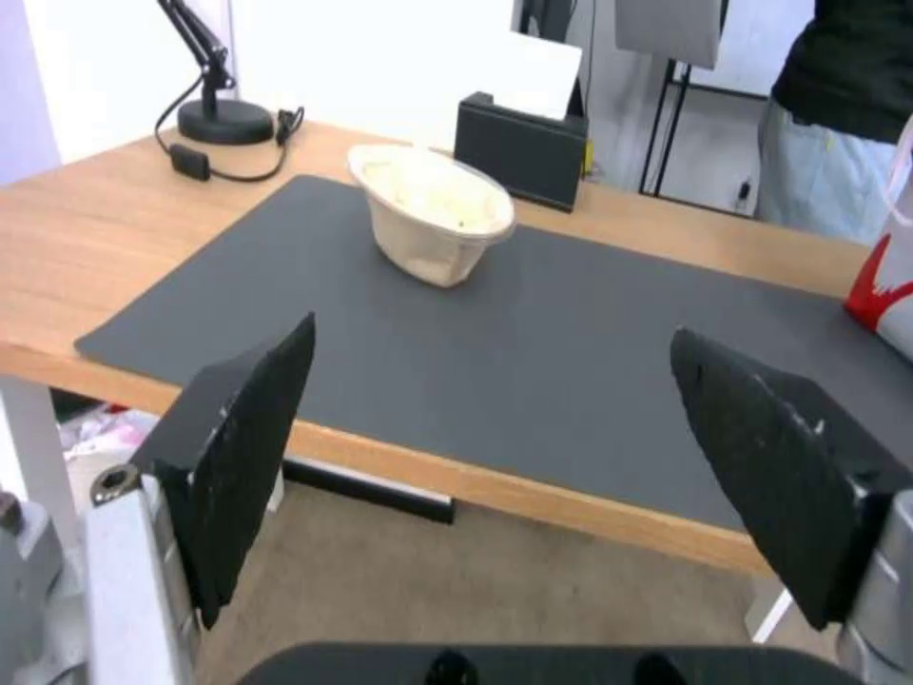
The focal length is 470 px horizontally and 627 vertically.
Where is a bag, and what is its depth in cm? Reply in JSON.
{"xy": [880, 301], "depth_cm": 53.0}
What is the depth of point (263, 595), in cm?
106.3
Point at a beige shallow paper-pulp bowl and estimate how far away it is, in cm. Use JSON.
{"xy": [429, 241], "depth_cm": 44.0}
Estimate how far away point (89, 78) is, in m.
0.792
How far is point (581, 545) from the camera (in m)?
1.278
